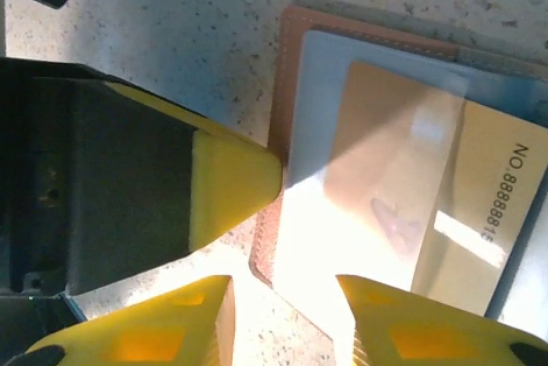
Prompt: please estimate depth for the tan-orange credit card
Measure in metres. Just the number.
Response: 0.105

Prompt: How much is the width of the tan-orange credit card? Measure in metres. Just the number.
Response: 0.057

